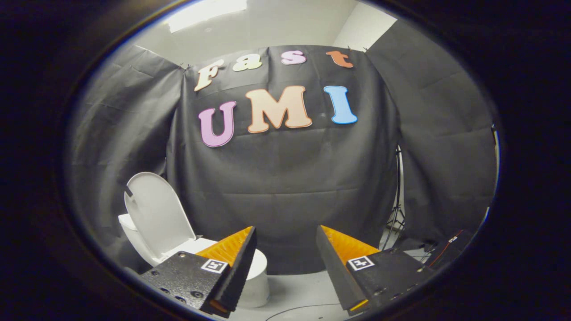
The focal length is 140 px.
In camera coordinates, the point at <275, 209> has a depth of 75.0 cm.
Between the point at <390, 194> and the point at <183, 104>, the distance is 166.6 cm.
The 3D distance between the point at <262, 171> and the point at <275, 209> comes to 25.2 cm.
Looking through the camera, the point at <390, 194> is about 74.7 cm away.
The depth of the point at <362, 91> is 70.5 cm.
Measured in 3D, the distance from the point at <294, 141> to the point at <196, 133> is 66.6 cm.
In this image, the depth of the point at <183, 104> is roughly 78.8 cm.
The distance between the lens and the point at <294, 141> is 74.4 cm.
